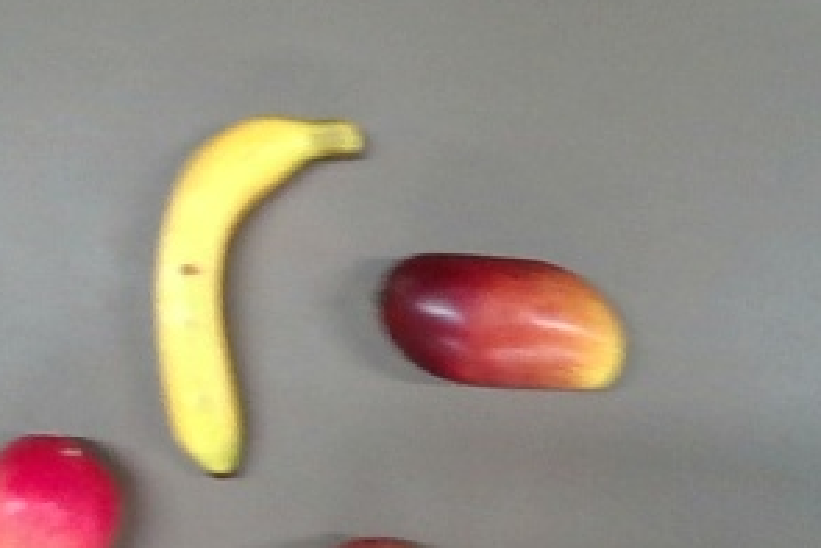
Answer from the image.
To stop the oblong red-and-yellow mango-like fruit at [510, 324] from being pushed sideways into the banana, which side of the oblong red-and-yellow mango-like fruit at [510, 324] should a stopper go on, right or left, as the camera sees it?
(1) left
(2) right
(1)
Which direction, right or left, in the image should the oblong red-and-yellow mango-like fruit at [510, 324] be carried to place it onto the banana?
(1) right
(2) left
(2)
